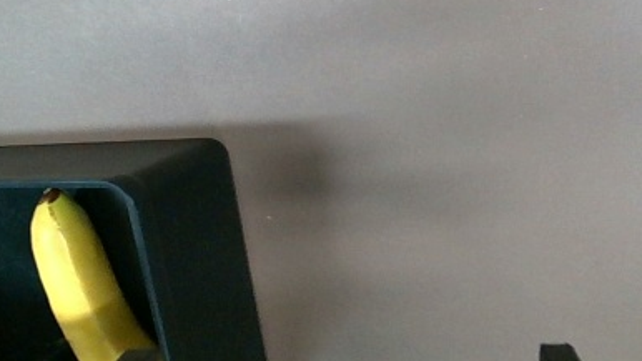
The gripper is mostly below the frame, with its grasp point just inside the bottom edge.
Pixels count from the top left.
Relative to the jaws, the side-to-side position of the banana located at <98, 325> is 17.7cm left.
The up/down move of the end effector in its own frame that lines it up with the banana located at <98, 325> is 9.9cm down.
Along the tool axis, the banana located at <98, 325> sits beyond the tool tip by 24.1cm.
